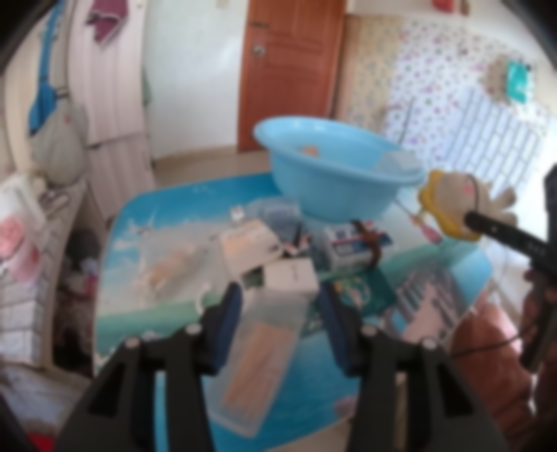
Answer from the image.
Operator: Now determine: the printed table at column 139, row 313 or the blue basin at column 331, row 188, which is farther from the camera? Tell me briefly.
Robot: Probably the blue basin.
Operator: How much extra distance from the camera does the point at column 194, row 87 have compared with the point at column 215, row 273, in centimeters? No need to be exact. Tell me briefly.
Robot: Approximately 96 cm.
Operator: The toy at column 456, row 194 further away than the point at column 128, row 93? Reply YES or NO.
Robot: NO.
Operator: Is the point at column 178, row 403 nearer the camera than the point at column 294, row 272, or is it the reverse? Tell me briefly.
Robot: Looks like the point at column 178, row 403.
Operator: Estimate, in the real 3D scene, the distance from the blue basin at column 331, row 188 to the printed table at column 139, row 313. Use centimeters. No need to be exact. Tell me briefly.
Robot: Estimated: 23 cm.
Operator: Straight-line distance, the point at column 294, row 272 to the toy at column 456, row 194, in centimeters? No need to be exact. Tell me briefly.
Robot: Best guess: 19 cm.
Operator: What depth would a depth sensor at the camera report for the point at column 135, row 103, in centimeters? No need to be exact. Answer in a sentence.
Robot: I'd estimate 56 cm.
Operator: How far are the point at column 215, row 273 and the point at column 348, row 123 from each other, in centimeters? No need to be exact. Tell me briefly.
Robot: About 199 cm apart.
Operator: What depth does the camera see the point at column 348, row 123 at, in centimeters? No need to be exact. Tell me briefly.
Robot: Depth: 173 cm.
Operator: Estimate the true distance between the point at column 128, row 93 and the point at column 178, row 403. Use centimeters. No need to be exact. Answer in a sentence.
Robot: My estimate is 92 cm.
